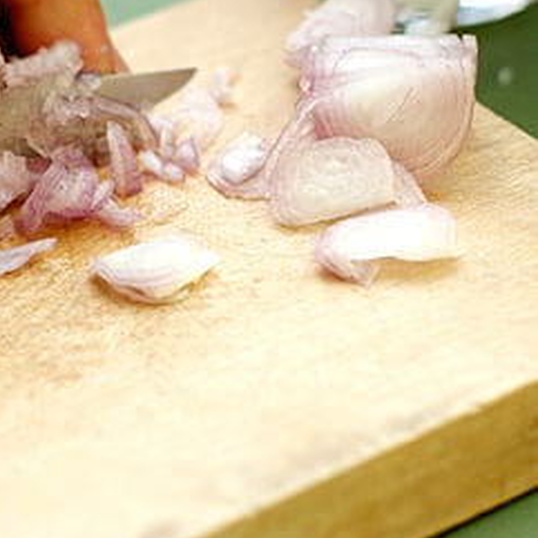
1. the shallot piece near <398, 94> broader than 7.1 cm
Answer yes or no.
no
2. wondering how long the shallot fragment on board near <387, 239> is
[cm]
2.7
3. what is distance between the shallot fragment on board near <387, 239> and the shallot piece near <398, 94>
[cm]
3.4
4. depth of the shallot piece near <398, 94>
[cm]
41.1
